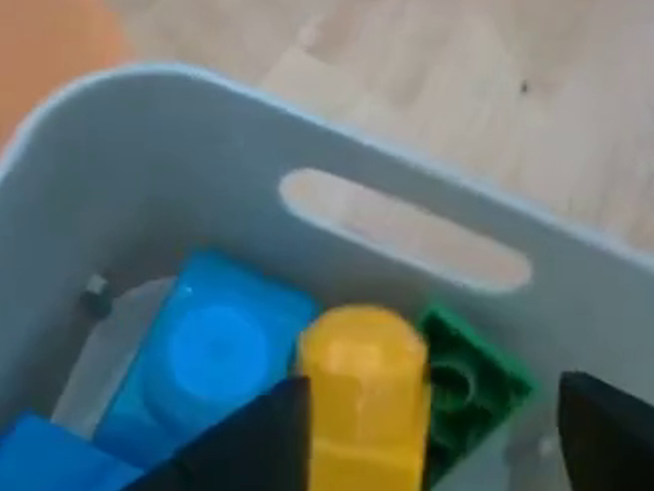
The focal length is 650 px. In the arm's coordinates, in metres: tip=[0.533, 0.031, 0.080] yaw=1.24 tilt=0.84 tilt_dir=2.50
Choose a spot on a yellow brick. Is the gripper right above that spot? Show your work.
Yellow brick: pixel (365, 440)
Spot straight below the gripper: (391, 420)
Offset right in the image ≈ -0.005 m
Offset up in the image ≈ -0.004 m
Image right, in the arm's axes = (cos(yaw), sin(yaw)) = (cos(1.24), sin(1.24)) = (0.325, 0.946)
Image up, in the arm's axes = (-sin(yaw), cos(yaw)) = (-0.946, 0.325)
Move = offset right × image right + offset up × image up = -0.005 × (0.325, 0.946) + (-0.004) × (-0.946, 0.325) = (0.002, -0.006) m
Target = tip + move = (0.533, 0.031) + (0.002, -0.006) = (0.535, 0.025) m
Length of the move = √(0.002² + (-0.006)²) = 0.006 m
Lined up (within 0.02 m)? 0.006 < 0.02, so yes
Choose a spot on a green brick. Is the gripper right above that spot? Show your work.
Green brick: pixel (461, 390)
Spot straight below the gripper: (391, 420)
Offset right in the image ≈ 0.021 m
Offset up in the image ≈ 0.010 m
Image right, in the arm's axes = (cos(yaw), sin(yaw)) = (cos(1.24), sin(1.24)) = (0.325, 0.946)
Image up, in the arm's axes = (-sin(yaw), cos(yaw)) = (-0.946, 0.325)
Move = offset right × image right + offset up × image up = 0.021 × (0.325, 0.946) + 0.010 × (-0.946, 0.325) = (-0.003, 0.023) m
Target = tip + move = (0.533, 0.031) + (-0.003, 0.023) = (0.530, 0.054) m
Length of the move = √((-0.003)² + 0.023²) = 0.023 m
Lined up (within 0.02 m)? 0.023 ≥ 0.02, so no
